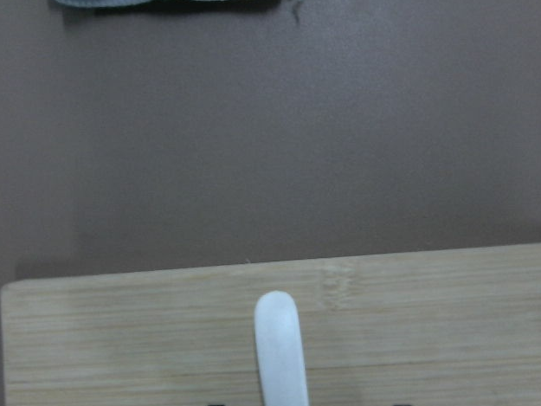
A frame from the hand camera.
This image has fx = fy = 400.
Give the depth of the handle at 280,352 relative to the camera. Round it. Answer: Its depth is about 15 centimeters.
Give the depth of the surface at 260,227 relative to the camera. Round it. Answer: Its depth is about 18 centimeters.
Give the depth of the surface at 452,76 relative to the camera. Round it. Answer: Its depth is about 18 centimeters.
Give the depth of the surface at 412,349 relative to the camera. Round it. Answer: Its depth is about 16 centimeters.
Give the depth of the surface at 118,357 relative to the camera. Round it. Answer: Its depth is about 17 centimeters.
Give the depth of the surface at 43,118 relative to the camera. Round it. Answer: Its depth is about 19 centimeters.
